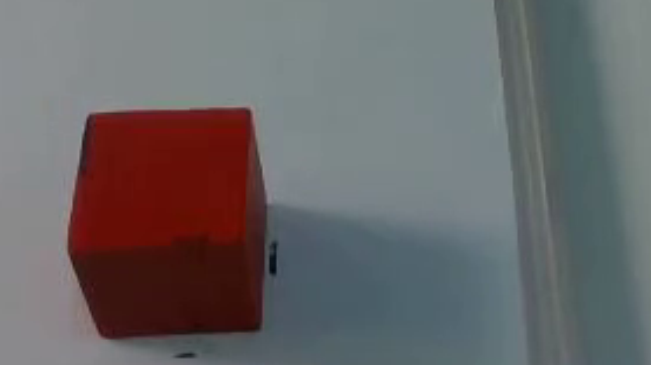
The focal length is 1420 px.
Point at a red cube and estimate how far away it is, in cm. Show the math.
Location: (169, 193)
Endpoints: (167, 111), (167, 333)
Span in the image = 333 - 111 = 222 px
Physical span: about 6.7 cm
Distance = focal length * physical span / span in the image = 1420 * 6.7 / 222 = 42.9 cm
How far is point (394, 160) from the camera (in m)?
0.475
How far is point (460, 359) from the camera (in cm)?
42.6
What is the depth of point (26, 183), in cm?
47.6
